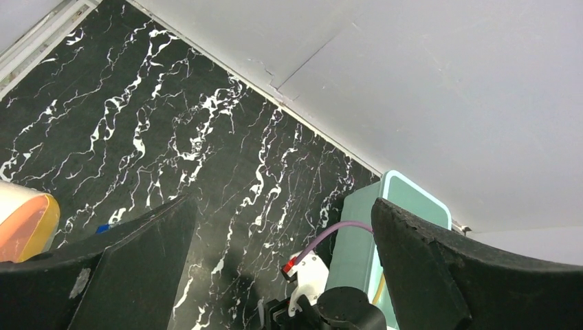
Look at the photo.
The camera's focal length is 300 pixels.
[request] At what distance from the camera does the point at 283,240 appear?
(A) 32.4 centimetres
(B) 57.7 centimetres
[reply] B
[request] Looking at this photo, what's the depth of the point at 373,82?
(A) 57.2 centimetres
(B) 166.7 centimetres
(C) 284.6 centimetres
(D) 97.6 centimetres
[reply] A
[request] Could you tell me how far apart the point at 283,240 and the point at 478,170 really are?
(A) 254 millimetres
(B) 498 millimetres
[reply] B
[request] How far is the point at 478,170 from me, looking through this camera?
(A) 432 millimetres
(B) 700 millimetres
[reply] B
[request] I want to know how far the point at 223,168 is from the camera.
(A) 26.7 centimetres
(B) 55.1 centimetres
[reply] B
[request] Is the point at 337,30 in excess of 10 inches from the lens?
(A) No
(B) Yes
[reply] B
